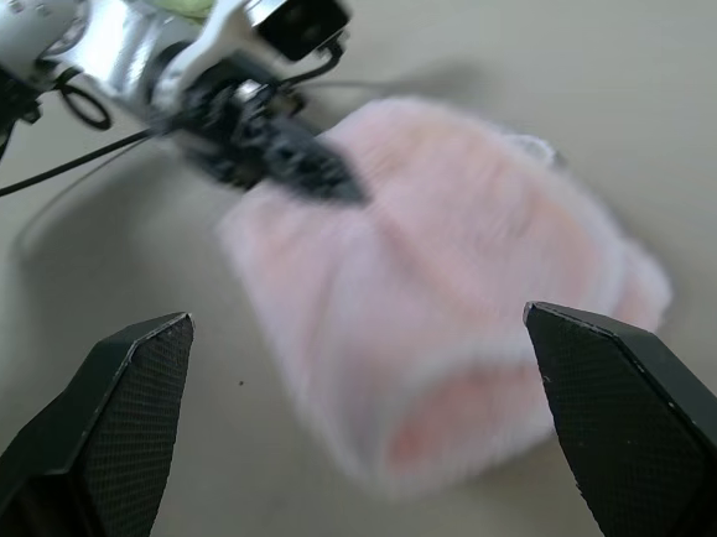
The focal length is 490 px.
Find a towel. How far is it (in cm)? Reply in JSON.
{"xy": [471, 285], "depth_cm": 16.5}
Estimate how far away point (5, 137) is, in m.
0.29
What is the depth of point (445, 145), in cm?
21.1
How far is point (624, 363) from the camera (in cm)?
7.0
